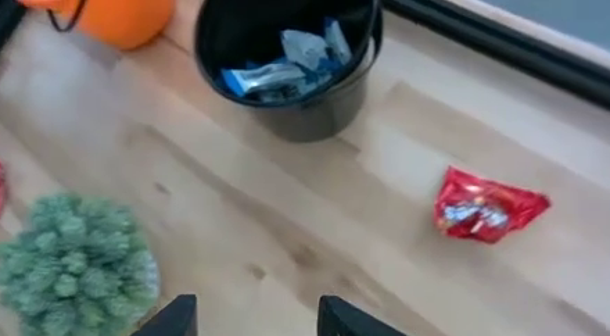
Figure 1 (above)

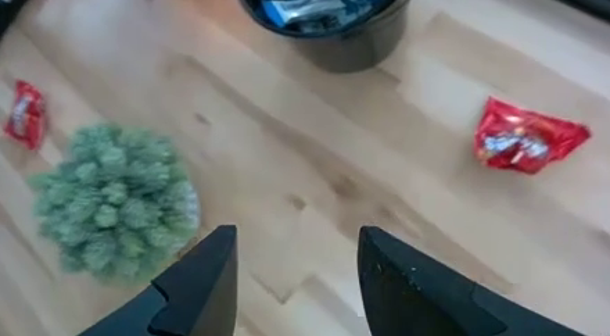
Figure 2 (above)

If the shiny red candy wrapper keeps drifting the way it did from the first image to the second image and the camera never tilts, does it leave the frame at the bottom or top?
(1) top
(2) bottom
(1)
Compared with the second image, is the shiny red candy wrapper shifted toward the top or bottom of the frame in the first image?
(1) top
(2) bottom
(2)
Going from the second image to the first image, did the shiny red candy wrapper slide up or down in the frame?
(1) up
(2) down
(2)
